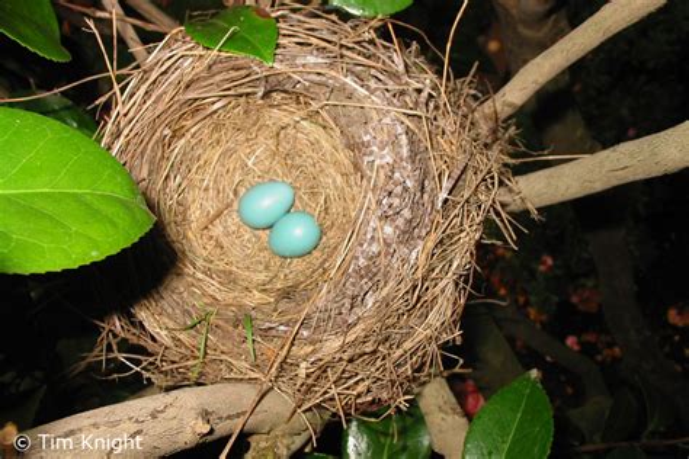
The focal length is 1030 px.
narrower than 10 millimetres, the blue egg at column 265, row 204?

no

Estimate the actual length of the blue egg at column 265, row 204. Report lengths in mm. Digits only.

30

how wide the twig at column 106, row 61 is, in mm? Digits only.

2

